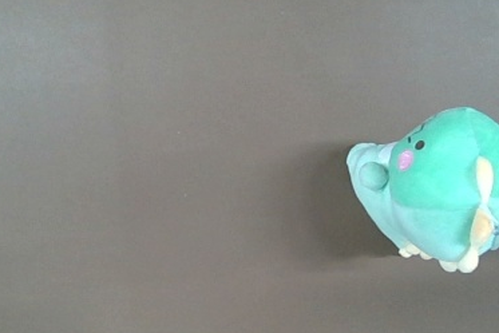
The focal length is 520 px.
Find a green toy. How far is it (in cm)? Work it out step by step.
Location: (442, 190)
Endpoints: (419, 126), (474, 268)
Span in the image = √((474 - 419)² + (268 - 126)²) = 152 px
Actual span ≈ 12.2 cm
Depth = focal length · actual span / span in the image = 520 · 12.2 / 152 = 41.7 cm
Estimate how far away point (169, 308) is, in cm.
60.1
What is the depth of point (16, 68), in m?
0.56
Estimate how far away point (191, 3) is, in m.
0.54
